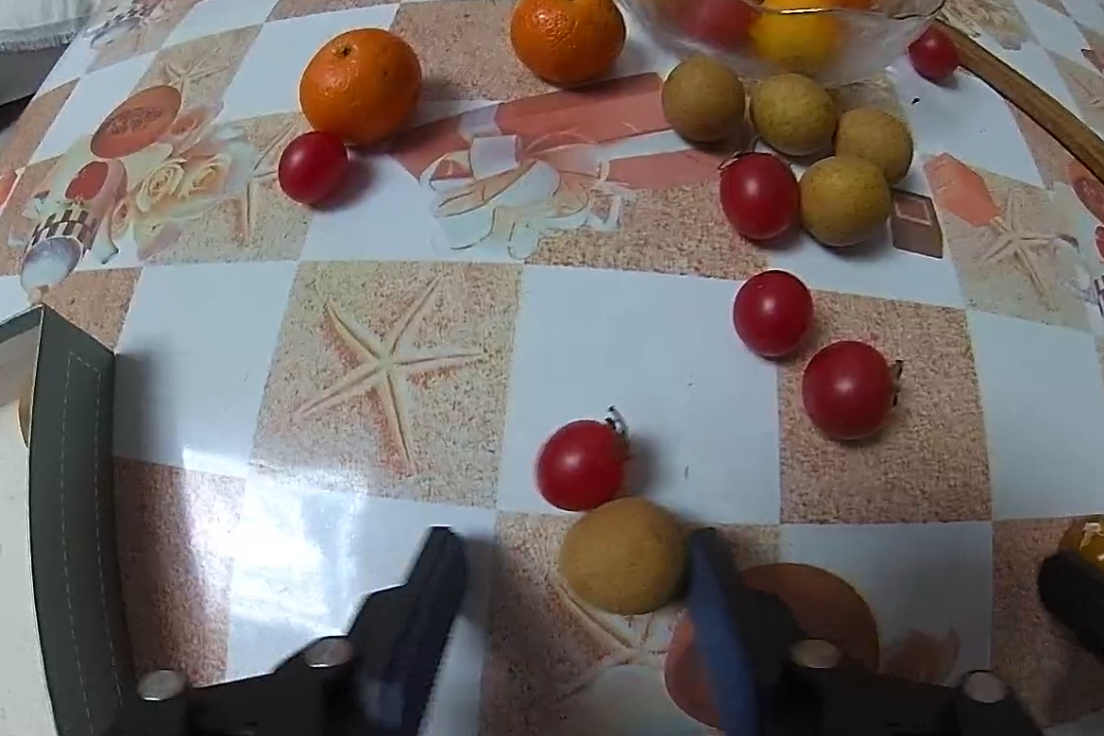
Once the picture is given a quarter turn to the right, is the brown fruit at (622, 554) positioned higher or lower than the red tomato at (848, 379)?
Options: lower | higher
higher
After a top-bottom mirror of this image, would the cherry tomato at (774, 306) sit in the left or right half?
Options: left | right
right
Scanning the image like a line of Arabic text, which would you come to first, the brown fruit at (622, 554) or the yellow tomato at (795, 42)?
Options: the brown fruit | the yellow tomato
the yellow tomato
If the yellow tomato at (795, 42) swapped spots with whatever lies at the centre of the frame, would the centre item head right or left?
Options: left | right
right
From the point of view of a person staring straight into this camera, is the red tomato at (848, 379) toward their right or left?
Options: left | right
left
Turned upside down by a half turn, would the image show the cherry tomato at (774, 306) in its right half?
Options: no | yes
no
